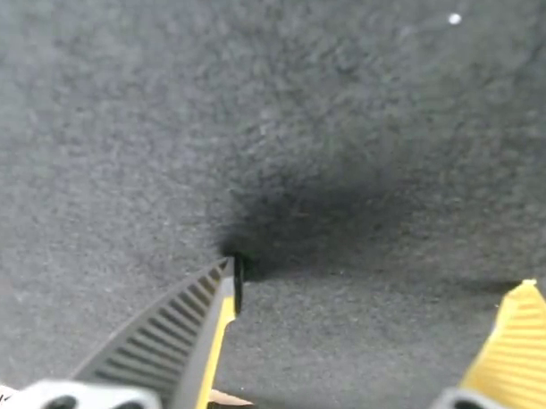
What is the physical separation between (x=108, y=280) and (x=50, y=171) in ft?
0.192

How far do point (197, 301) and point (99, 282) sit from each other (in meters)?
0.067

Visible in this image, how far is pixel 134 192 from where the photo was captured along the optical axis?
0.342 feet

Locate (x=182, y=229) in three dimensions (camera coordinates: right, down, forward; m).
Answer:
(-0.026, 0.007, 0.115)

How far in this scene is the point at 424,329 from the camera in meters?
0.143

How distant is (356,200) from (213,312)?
0.146ft

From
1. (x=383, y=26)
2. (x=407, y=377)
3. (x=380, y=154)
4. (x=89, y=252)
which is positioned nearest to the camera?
(x=383, y=26)

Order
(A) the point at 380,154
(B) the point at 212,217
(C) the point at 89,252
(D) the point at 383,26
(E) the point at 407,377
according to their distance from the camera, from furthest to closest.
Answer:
(E) the point at 407,377, (C) the point at 89,252, (B) the point at 212,217, (A) the point at 380,154, (D) the point at 383,26

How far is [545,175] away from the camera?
82 millimetres

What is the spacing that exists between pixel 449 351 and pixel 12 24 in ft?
0.540

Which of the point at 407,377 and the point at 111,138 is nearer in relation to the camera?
the point at 111,138

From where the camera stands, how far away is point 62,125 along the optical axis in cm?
8.8

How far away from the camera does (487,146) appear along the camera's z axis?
0.255ft

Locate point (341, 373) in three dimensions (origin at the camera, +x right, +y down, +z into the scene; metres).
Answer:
(0.032, 0.080, 0.193)

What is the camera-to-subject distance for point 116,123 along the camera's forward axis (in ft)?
0.281

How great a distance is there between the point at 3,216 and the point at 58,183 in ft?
0.109

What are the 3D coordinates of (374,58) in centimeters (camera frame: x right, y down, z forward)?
(1.6, -2.4, 6.6)

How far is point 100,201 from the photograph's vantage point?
0.360 ft

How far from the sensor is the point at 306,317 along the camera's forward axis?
0.149 metres

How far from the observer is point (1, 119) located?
0.089 m

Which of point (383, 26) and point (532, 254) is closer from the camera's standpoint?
point (383, 26)

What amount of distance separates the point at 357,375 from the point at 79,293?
128mm

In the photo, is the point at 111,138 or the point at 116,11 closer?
the point at 116,11
